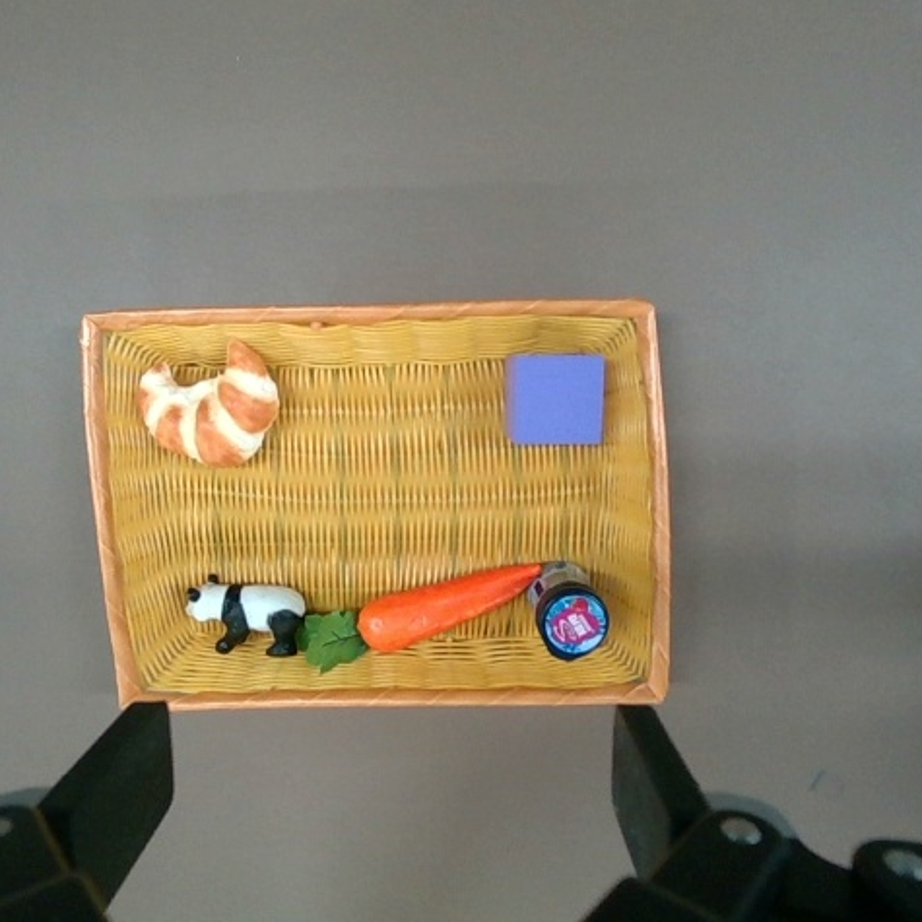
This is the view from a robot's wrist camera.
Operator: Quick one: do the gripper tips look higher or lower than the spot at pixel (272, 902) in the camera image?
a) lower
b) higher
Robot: b
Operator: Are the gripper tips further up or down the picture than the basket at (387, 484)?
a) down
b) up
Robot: a
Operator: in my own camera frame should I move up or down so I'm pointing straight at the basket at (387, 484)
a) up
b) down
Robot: a
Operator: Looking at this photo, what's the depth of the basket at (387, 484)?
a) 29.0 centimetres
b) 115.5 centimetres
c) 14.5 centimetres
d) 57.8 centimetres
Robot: d
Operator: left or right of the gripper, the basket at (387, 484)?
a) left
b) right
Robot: a
